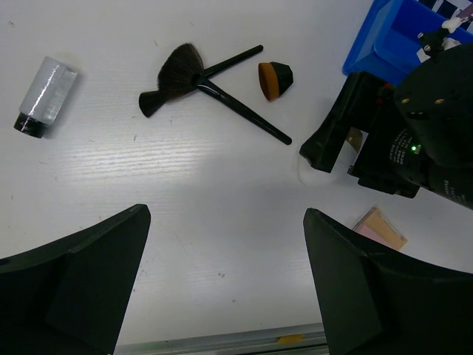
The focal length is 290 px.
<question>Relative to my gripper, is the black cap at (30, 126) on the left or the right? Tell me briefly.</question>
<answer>Left, that's it.</answer>
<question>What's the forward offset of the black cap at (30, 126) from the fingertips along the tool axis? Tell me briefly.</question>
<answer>About 0.169 m along the axis.</answer>
